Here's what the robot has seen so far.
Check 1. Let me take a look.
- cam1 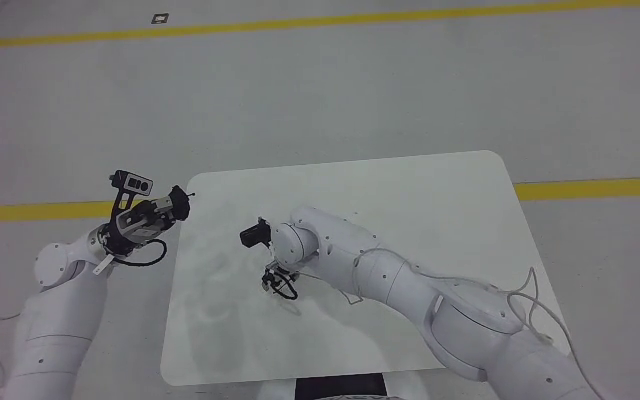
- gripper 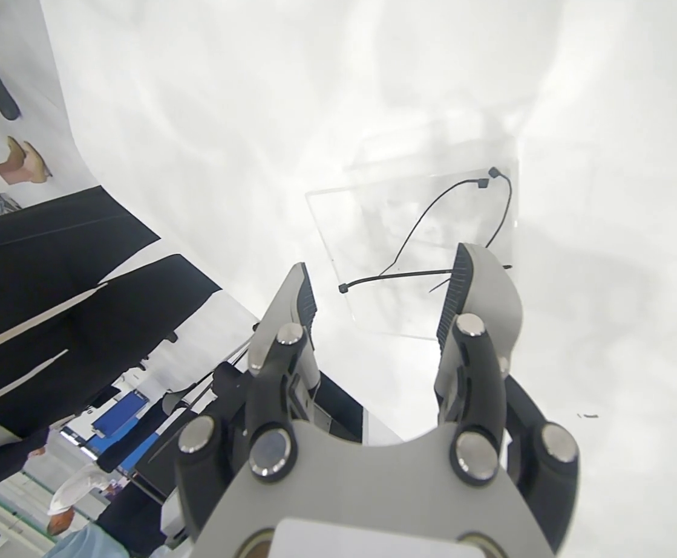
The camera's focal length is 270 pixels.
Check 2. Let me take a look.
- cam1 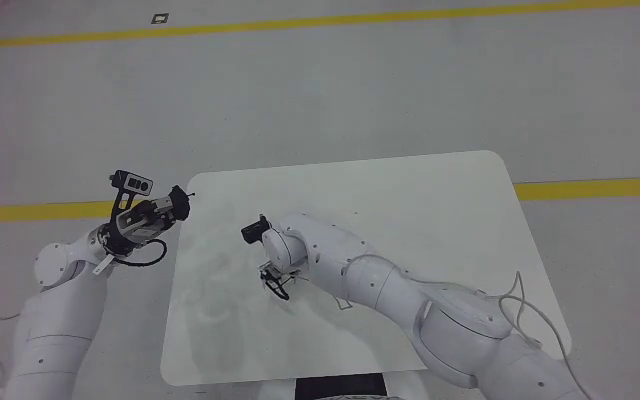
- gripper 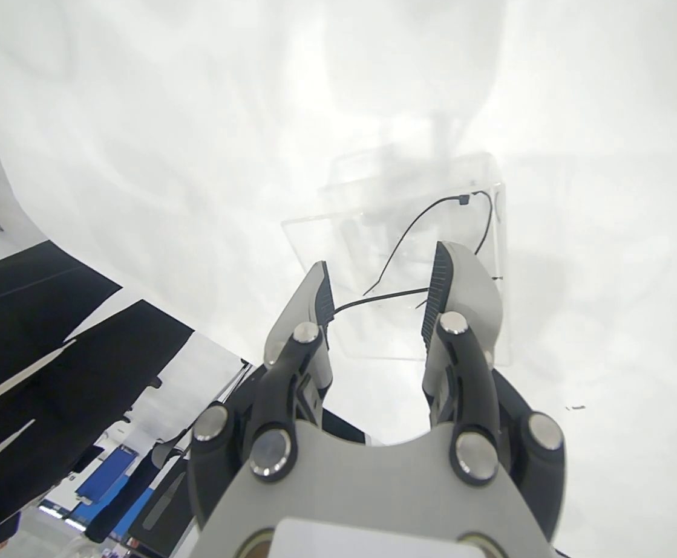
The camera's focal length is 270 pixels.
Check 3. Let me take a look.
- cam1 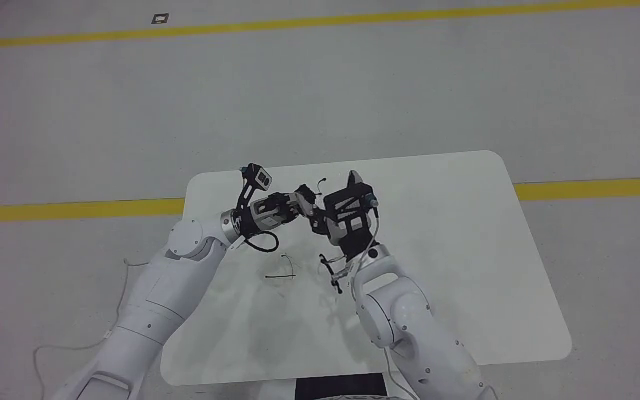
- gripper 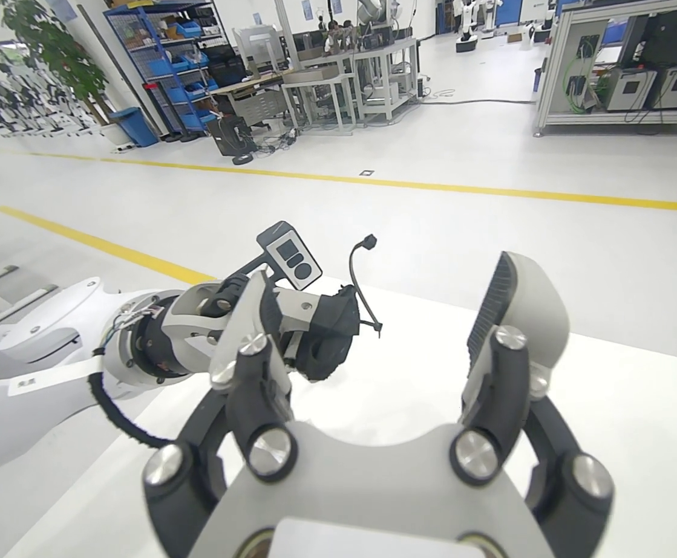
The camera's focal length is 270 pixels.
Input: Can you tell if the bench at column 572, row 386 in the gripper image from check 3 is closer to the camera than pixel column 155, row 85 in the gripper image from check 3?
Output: yes
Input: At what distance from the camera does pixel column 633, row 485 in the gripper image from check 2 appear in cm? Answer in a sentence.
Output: Pixel column 633, row 485 in the gripper image from check 2 has a depth from the camera of 20.2 centimetres.
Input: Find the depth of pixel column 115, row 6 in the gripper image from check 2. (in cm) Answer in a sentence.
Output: Pixel column 115, row 6 in the gripper image from check 2 appears at a camera distance of 14.0 centimetres.
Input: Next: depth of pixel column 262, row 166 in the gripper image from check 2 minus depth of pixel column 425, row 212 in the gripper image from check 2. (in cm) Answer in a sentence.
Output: Pixel column 262, row 166 in the gripper image from check 2 is farther from the camera than pixel column 425, row 212 in the gripper image from check 2 by 2.4 centimetres.
